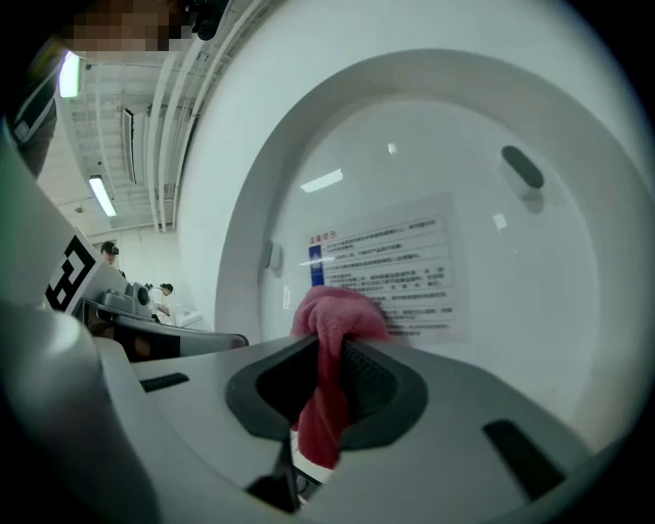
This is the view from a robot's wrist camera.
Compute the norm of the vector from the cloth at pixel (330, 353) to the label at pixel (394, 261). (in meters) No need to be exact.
0.08
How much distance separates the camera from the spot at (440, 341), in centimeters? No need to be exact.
9
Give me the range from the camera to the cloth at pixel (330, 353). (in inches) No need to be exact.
4
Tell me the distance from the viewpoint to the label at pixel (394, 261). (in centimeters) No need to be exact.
12
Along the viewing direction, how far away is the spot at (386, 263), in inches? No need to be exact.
5
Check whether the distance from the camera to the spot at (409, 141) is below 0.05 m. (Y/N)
N
